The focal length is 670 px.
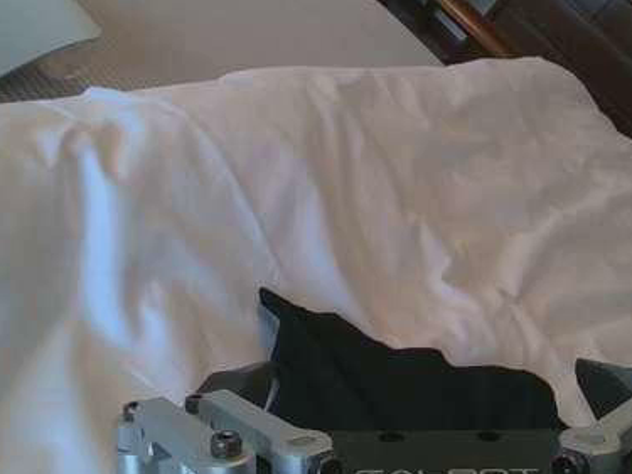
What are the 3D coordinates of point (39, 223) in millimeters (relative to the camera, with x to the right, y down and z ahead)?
(-127, -6, 324)

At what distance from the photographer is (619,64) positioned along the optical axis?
2799 mm

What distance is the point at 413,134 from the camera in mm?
670

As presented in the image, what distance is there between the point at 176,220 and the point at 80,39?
373mm

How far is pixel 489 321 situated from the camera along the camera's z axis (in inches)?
20.04

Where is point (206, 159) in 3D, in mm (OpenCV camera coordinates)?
(-65, -46, 407)

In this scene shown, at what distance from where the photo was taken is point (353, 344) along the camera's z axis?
411 millimetres

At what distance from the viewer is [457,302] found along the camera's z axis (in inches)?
20.31

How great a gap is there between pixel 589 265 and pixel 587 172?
1.305 ft

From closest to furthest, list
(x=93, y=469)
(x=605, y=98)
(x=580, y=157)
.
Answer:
(x=93, y=469)
(x=580, y=157)
(x=605, y=98)

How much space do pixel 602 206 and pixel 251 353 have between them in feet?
2.435

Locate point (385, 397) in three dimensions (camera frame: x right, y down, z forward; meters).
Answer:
(0.042, 0.096, 0.399)

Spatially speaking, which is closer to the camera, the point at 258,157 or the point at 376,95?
the point at 258,157

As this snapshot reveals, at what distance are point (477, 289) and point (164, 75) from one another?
503 millimetres

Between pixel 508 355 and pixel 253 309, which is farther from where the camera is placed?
pixel 508 355

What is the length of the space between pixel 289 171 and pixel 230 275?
0.330 feet

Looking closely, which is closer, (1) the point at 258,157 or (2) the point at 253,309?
(2) the point at 253,309

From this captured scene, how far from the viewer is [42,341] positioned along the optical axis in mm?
315

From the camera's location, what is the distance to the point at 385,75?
719 millimetres

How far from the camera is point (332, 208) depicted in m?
0.475

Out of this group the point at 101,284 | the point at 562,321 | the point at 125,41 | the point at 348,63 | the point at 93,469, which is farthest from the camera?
the point at 348,63

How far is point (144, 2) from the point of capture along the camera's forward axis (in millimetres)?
955

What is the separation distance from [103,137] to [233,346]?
132mm
